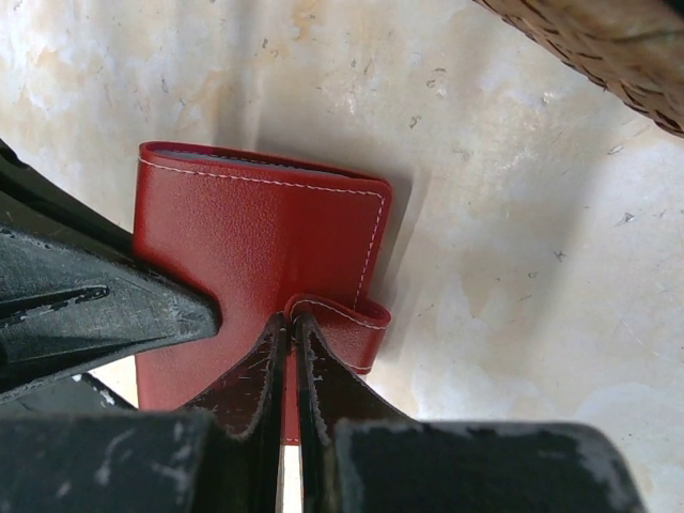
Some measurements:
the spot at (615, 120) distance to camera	11.5 centimetres
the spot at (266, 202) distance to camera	13.2 centimetres
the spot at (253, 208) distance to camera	13.3 centimetres
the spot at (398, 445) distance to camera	3.3 centimetres
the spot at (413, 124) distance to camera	13.9 centimetres
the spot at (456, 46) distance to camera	12.8 centimetres
